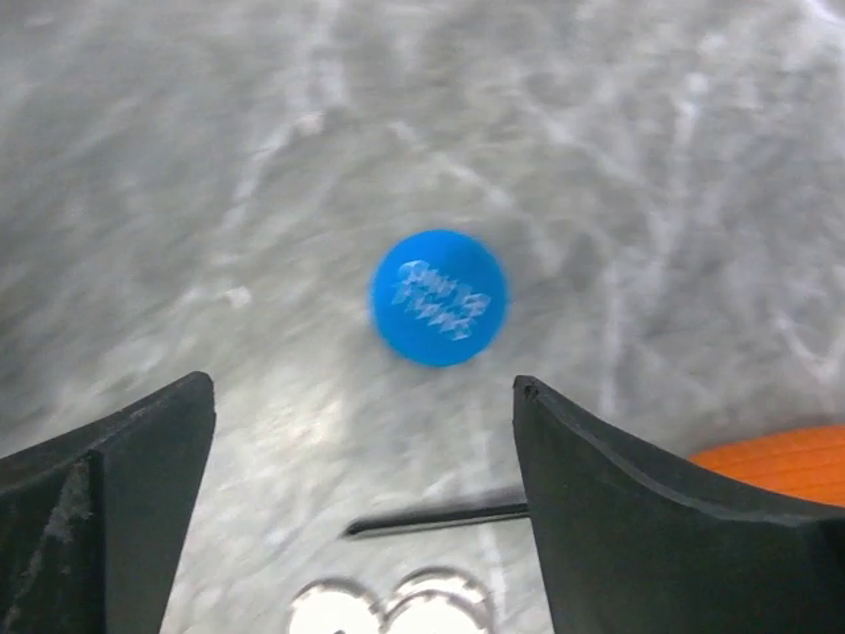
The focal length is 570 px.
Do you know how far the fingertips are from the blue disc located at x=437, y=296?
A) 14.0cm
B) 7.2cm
B)
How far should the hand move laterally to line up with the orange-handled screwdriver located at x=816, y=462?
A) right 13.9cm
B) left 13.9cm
A)
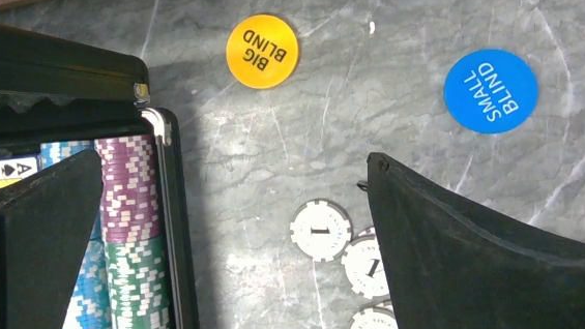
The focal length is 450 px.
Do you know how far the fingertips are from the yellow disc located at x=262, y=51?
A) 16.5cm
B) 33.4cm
A)
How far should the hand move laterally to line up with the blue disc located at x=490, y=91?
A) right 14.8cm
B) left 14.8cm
A)
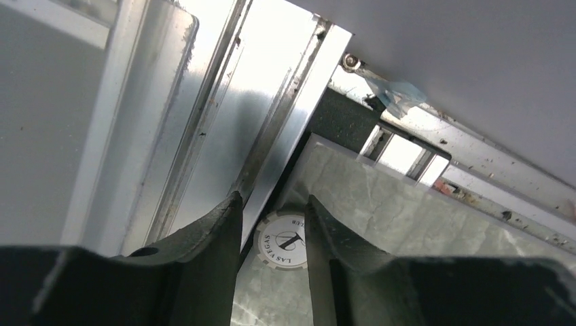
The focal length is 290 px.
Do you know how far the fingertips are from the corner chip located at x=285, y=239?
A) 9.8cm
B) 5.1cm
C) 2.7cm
C)
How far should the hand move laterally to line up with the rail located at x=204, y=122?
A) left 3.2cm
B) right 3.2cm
A)
